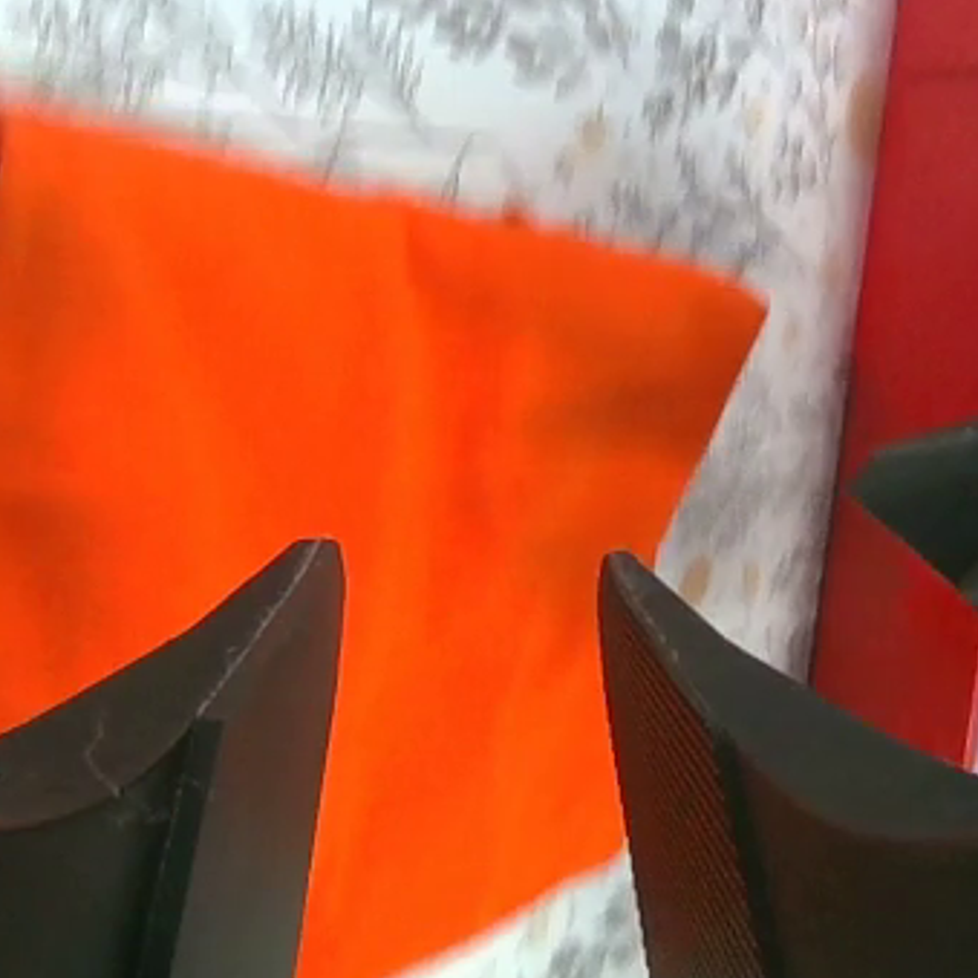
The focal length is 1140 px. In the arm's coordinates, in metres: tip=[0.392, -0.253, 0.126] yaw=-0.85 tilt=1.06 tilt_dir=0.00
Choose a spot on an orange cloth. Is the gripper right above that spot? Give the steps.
Orange cloth: pixel (53, 370)
Going straight down, the gripper lands at: (116, 489)
Error right in the picture ~ -0.009 m
Error up in the picture ~ 0.021 m
Picture right, in the arm's axes = (cos(yaw), sin(yaw)) = (cos(-0.85), sin(-0.85)) = (0.660, -0.751)
Picture up, in the arm's axes = (-sin(yaw), cos(yaw)) = (0.751, 0.660)
Move = error right * picture right + error up * picture up = -0.009 * (0.660, -0.751) + 0.021 * (0.751, 0.660) = (0.010, 0.021) m
Target = tip + move = (0.392, -0.253) + (0.010, 0.021) = (0.402, -0.232) m
Length of the move = sqrt(0.010**2 + 0.021**2) = 0.023 m
Lined up (within 0.02 m)? 0.023 >= 0.02, so no
